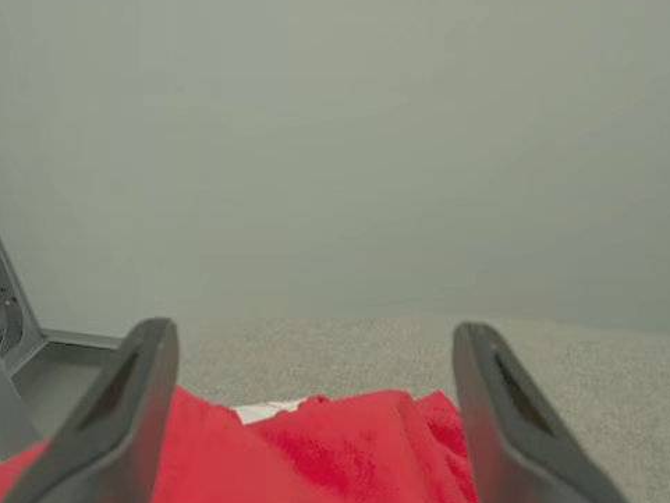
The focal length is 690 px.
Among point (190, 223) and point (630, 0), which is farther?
point (190, 223)

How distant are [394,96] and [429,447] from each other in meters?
0.44

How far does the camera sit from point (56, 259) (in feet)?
2.71

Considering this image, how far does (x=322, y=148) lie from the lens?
2.102 feet

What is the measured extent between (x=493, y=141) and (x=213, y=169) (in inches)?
10.75

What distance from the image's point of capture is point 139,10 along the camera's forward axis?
62.4 cm

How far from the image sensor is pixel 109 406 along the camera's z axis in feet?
0.27

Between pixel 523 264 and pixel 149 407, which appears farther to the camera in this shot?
pixel 523 264

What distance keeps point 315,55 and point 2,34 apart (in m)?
0.33

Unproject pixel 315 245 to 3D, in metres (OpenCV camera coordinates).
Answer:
(-0.021, -0.005, 0.699)

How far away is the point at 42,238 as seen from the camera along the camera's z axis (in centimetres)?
81.1

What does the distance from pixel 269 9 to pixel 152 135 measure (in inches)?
7.33

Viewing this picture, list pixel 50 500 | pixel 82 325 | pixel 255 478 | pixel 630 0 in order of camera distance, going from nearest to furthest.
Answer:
pixel 50 500 < pixel 255 478 < pixel 630 0 < pixel 82 325

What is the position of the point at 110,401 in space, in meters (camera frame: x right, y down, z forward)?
(-0.028, 0.019, 0.083)

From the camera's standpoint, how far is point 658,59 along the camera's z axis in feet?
1.72

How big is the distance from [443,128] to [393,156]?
52 millimetres

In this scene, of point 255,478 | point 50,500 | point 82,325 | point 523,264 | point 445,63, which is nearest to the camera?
point 50,500

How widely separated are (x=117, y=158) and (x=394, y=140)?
300mm

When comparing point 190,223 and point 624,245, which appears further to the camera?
point 190,223

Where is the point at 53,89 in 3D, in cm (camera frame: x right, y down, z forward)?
(-29.0, -16.7, 69.4)

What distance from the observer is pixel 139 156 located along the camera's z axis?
0.71 metres

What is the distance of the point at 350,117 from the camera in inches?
24.28

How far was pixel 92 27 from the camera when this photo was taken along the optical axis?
25.37 inches
